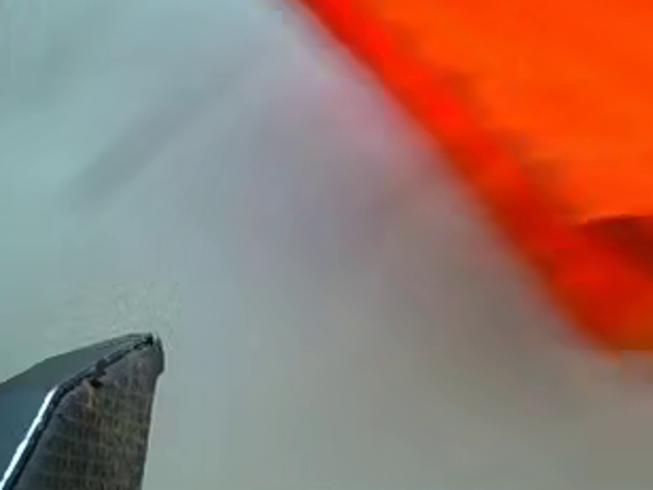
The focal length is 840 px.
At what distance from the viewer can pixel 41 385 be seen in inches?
3.05

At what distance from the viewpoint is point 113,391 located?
0.086 meters

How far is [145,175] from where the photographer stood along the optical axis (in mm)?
213

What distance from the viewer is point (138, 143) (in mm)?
220

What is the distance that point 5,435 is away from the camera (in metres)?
0.069
